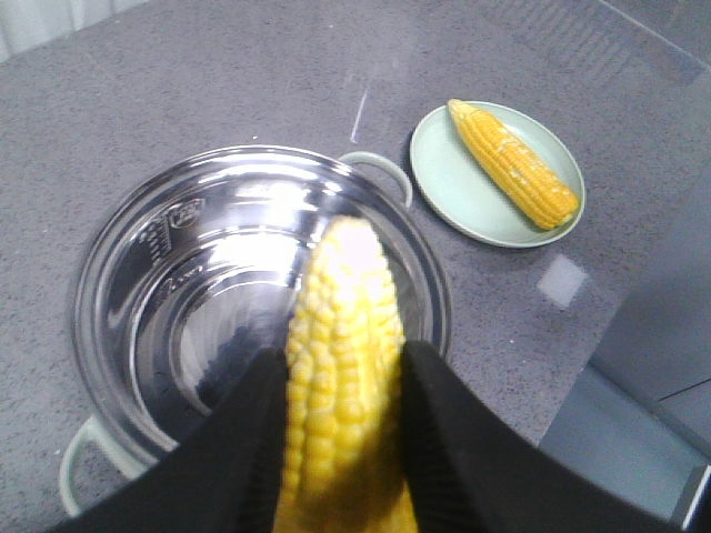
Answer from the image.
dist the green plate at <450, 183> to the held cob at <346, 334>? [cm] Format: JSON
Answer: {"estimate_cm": 47.4}
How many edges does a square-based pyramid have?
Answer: Eight edges
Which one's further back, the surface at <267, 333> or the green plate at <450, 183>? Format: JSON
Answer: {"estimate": "green plate at <450, 183>"}
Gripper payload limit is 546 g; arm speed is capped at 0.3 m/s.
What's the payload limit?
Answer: The gripper's payload limit is 546 g.
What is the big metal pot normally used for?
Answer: Cooking food
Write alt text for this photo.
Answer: A gripper holds a corn cob over a shiny metal pot, with another cob on a pale green plate nearby.
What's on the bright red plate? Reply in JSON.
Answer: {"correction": "The plate is pale green, not bright red", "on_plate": "a corn cob"}
